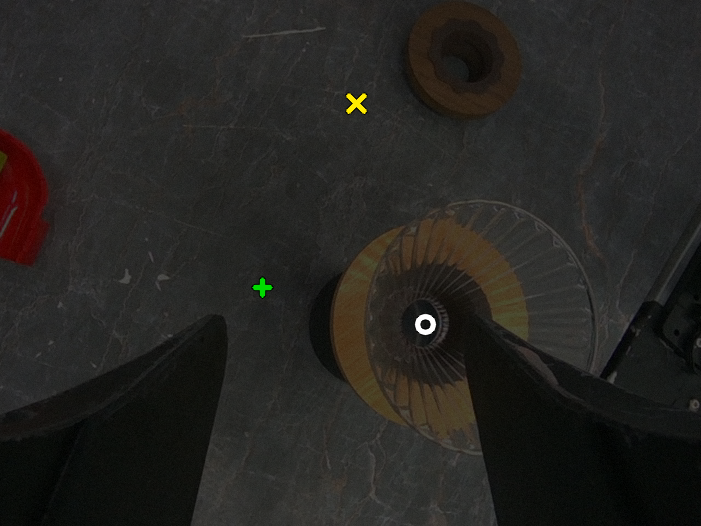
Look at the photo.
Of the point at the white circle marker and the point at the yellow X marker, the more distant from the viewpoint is the point at the yellow X marker.
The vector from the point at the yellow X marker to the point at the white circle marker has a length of 0.222 metres.
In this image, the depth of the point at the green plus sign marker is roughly 0.357 metres.
